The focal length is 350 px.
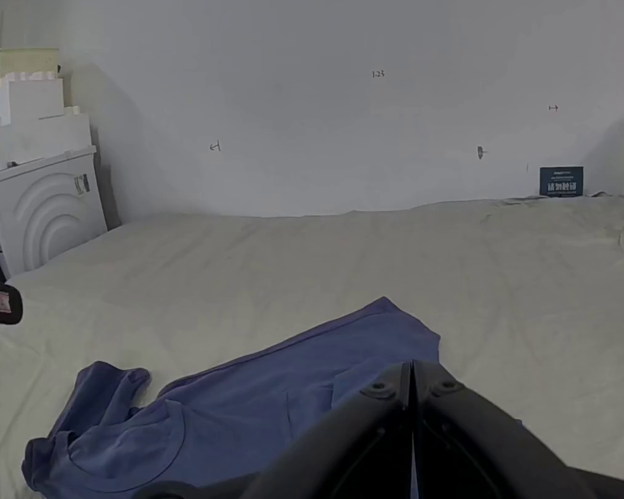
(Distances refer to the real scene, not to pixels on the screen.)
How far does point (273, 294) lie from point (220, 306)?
0.106 metres

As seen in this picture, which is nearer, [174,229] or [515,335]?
[515,335]

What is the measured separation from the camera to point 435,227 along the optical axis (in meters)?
0.900

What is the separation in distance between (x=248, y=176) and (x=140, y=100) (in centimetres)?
62.1

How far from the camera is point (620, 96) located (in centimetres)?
80.4

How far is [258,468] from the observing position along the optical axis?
328 mm

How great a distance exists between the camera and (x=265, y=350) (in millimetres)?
512

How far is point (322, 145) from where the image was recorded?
46.94 inches

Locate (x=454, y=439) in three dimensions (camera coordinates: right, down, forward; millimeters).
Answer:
(30, 45, 69)

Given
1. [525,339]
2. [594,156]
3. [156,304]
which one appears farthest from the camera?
[594,156]

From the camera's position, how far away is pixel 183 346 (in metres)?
0.556

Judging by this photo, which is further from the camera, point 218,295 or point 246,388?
point 218,295

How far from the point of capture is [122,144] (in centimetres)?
144.1

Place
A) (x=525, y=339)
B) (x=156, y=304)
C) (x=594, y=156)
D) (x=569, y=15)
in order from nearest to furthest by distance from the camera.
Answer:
1. (x=525, y=339)
2. (x=156, y=304)
3. (x=569, y=15)
4. (x=594, y=156)

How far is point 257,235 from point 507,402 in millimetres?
857

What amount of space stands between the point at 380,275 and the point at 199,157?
97.2 cm

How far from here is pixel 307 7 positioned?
3.388 ft

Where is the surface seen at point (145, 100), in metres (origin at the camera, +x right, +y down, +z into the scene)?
(-0.750, -0.589, 1.335)

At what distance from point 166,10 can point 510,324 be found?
159.4 centimetres

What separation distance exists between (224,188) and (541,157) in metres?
1.190

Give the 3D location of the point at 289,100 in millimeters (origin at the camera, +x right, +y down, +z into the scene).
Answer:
(-101, -513, 1169)

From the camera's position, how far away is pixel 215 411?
40.9cm

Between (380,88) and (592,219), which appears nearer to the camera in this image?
(592,219)
